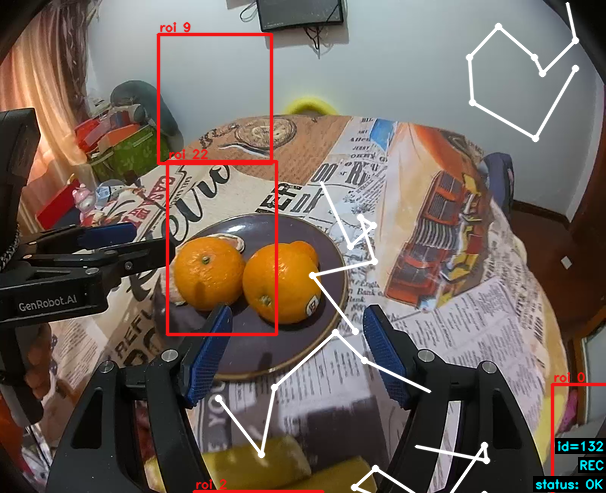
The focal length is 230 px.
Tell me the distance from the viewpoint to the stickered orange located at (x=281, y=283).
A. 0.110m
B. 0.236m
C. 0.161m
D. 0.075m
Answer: C. 0.161m
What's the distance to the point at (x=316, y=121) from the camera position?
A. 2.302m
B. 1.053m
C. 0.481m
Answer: C. 0.481m
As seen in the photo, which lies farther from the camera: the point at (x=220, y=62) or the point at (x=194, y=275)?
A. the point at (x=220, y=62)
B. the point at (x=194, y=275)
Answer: A. the point at (x=220, y=62)
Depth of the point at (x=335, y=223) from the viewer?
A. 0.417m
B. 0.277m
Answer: B. 0.277m
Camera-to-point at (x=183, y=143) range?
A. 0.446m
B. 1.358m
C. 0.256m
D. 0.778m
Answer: B. 1.358m
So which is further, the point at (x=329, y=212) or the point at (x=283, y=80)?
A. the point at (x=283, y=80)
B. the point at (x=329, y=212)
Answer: A. the point at (x=283, y=80)
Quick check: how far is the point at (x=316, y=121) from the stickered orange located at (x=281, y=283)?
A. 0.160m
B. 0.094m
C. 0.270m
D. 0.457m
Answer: D. 0.457m
